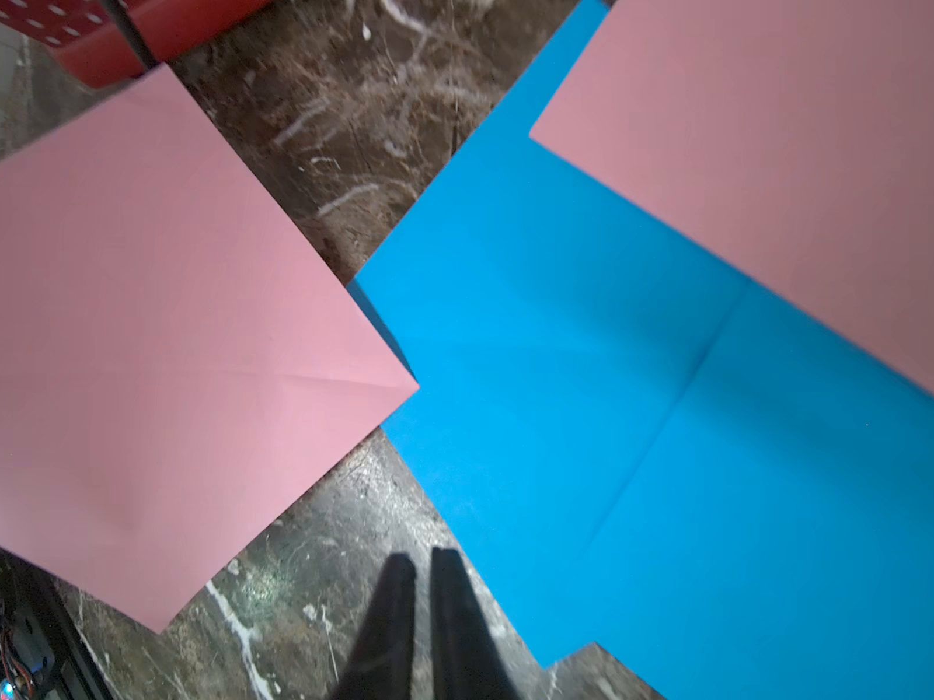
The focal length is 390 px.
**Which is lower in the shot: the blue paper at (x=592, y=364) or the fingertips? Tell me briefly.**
The fingertips are lower in the shot.

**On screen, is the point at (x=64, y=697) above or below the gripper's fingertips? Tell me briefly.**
In the photo, the point at (x=64, y=697) is below the gripper's fingertips.

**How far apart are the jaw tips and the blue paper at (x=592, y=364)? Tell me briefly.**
The distance separating the blue paper at (x=592, y=364) from the fingertips is 0.107 m.

